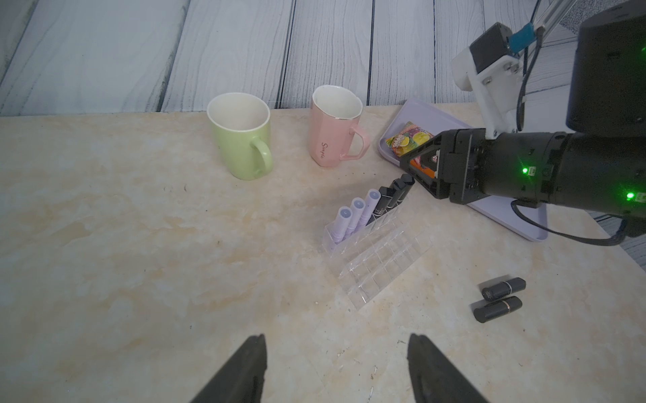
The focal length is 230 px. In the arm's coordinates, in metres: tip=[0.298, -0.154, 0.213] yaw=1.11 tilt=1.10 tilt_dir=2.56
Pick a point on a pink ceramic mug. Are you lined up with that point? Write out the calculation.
Pink ceramic mug: at (337, 106)
Going straight down, the gripper lands at: (293, 369)
Offset right in the picture ≈ 0.036 m
Offset up in the picture ≈ 0.345 m
Picture right, in the arm's axes = (cos(yaw), sin(yaw)) = (cos(1.11), sin(1.11)) = (0.445, 0.896)
Picture up, in the arm's axes = (-sin(yaw), cos(yaw)) = (-0.896, 0.445)
Move = offset right · picture right + offset up · picture up = 0.036 · (0.445, 0.896) + 0.345 · (-0.896, 0.445) = (-0.293, 0.186) m
Target = tip + move = (0.298, -0.154) + (-0.293, 0.186) = (0.005, 0.032) m
Distance to move = √((-0.293)² + 0.186²) = 0.347 m
Lined up (within 0.02 m)? 0.347 ≥ 0.02, so no
